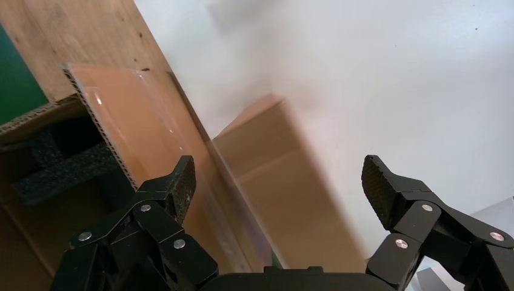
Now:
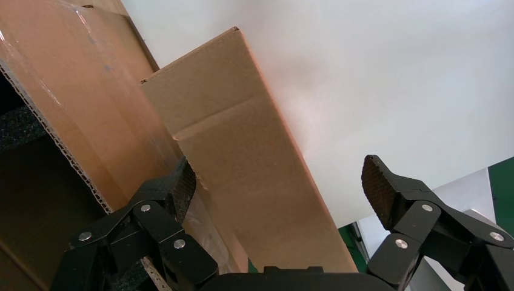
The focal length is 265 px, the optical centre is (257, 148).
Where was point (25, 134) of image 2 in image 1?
[84, 174]
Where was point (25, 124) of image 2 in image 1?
[85, 165]
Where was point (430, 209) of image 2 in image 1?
on the gripper
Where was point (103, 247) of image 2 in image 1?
on the gripper
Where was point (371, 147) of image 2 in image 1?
hidden
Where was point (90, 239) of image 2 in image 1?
on the gripper
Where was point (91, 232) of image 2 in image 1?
on the gripper
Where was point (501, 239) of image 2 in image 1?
on the gripper
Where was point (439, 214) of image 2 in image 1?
on the gripper
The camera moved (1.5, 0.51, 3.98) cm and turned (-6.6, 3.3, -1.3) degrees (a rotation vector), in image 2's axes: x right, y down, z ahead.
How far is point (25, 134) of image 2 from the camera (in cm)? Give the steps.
Same point in image 1: (84, 174)
Lens distortion: small
With the camera's turn undone = (84, 174) rotated by (6.6, -3.3, 1.3) degrees = (62, 140)
Disparity in x = 62 - 25 = 37 px
Pixels from centre = 62 - 257 = -195 px
Depth = (focal length * move right - pixels from centre * move ahead) / disparity = (265 * 1.5 - (-195) * 3.98) / 37 = (397.5 - (-776.1)) / 37 = 1173.6 / 37 = 31.7 cm
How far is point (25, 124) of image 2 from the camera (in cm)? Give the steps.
Same point in image 1: (85, 165)
Lens distortion: small
With the camera's turn undone = (85, 165) rotated by (6.6, -3.3, 1.3) degrees = (62, 130)
Disparity in x = 62 - 25 = 37 px
Pixels from centre = 62 - 257 = -195 px
Depth = (focal length * move right - pixels from centre * move ahead) / disparity = (265 * 1.5 - (-195) * 3.98) / 37 = (397.5 - (-776.1)) / 37 = 1173.6 / 37 = 31.7 cm
